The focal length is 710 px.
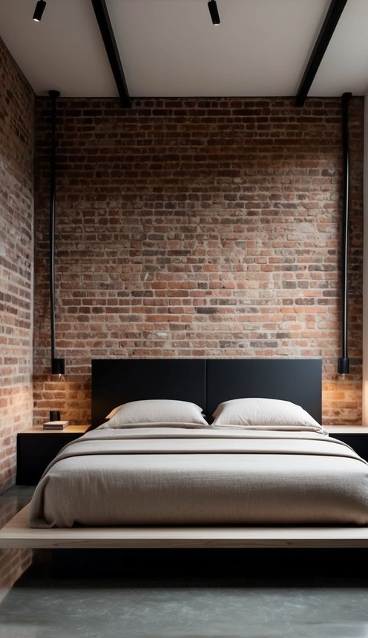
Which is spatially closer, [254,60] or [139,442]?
[139,442]

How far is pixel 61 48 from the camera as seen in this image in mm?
5280

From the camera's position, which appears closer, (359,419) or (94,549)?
(94,549)

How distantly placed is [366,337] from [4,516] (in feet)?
10.7

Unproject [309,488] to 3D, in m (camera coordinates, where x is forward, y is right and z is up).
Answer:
(3.35, 0.59, -0.80)

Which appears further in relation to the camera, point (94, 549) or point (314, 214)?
point (314, 214)

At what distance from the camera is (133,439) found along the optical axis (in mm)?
4378

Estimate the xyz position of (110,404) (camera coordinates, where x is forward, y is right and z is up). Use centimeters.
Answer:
(598, -61, -72)

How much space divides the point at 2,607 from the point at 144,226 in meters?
3.88

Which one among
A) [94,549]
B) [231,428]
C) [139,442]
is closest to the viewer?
[94,549]

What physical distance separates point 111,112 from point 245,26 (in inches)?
70.2

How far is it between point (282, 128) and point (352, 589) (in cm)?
424

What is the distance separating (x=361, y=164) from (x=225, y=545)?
13.4 ft

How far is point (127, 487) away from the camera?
337cm

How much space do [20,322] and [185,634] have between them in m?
3.68

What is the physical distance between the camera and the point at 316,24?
4.86 m

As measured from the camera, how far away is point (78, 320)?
6.27 metres

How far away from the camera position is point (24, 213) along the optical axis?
236 inches

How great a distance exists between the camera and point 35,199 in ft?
20.7

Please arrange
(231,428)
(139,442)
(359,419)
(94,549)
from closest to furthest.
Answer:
(94,549) < (139,442) < (231,428) < (359,419)

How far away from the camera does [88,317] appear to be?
247 inches

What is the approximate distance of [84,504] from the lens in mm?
3375

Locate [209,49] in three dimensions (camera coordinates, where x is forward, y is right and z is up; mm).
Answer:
(5290, 191, 2003)
